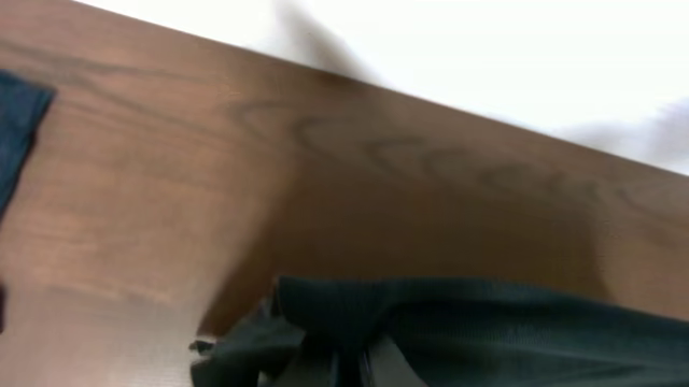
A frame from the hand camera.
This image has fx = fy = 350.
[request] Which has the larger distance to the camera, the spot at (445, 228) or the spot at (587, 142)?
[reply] the spot at (587, 142)
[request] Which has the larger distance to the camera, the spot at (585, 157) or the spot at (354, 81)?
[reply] the spot at (585, 157)
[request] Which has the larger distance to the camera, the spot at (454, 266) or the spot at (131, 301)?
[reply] the spot at (454, 266)
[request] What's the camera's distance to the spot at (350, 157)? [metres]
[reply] roughly 0.508 m
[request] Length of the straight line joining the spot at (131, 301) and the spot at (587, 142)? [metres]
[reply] roughly 0.753 m
